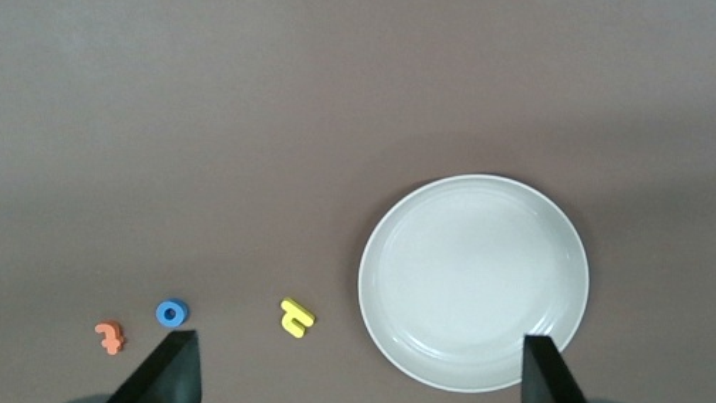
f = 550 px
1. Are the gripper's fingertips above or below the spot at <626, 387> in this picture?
above
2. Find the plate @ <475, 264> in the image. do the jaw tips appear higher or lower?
lower
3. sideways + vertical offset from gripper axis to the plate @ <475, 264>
right: 7.9 cm, then down: 8.2 cm
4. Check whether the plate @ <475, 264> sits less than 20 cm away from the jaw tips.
no
